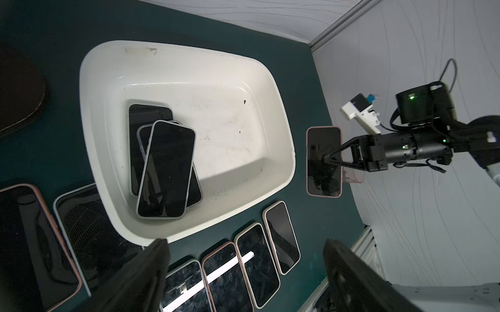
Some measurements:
> remaining TCP advance to the top phone located at (164, 186)?
~16 cm.
> How far should the hand move laterally to line up with the top phone located at (164, 186)?
Left by 13 cm.
